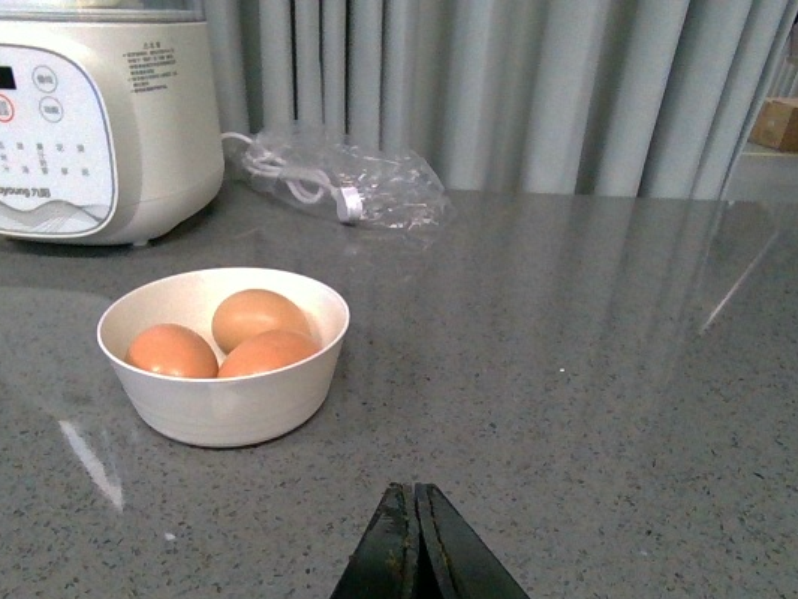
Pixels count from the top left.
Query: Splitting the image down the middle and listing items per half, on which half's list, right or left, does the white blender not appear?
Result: right
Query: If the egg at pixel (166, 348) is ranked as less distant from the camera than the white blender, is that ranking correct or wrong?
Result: correct
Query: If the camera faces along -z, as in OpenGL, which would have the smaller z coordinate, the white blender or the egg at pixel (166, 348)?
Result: the white blender
